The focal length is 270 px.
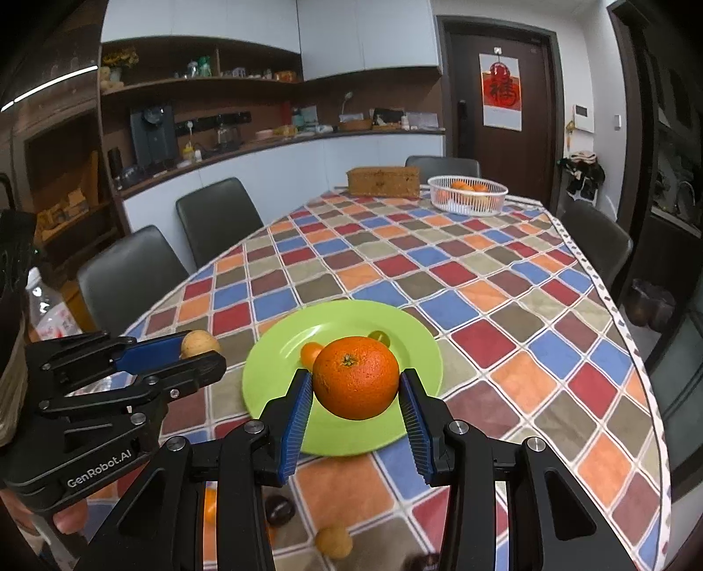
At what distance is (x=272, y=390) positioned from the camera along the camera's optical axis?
0.269m

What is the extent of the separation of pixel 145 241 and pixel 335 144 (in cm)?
156.9

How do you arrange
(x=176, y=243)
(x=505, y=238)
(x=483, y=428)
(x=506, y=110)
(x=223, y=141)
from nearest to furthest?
(x=483, y=428) → (x=505, y=238) → (x=176, y=243) → (x=223, y=141) → (x=506, y=110)

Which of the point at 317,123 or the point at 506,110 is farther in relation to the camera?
the point at 317,123

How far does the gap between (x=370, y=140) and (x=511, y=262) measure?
64.99 inches

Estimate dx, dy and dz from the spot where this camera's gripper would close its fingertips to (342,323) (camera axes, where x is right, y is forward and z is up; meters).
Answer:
(-0.019, 0.221, 0.010)

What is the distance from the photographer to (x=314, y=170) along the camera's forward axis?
1.745m

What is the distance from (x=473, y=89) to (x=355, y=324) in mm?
2298

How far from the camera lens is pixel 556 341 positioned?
0.960ft

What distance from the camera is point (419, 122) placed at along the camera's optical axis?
1.670 metres

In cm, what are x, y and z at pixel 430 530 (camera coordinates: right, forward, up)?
(5.8, 15.0, -17.8)

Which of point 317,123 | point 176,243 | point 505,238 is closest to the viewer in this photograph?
point 505,238

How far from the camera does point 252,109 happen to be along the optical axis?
5.041 feet

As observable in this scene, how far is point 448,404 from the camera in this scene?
24.8 centimetres

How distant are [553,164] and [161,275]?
101.35 inches

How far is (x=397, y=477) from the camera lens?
19.3cm

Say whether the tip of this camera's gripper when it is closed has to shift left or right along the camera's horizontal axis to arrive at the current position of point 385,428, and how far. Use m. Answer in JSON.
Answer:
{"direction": "right", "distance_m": 0.025}

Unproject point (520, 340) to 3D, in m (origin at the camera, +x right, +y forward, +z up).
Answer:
(0.216, 0.306, -0.049)

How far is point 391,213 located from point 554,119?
77.72 inches

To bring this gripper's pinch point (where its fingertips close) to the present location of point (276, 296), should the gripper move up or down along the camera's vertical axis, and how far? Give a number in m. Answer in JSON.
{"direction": "up", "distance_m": 0.047}

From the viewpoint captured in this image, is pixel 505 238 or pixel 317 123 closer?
pixel 505 238

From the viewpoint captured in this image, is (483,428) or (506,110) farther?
(506,110)

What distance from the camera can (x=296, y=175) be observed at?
1574 mm

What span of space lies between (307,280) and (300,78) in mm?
2051

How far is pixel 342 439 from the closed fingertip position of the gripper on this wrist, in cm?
11.9

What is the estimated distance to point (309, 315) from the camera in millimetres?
358

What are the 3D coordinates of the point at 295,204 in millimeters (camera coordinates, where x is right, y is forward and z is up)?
(-385, 1626, 628)
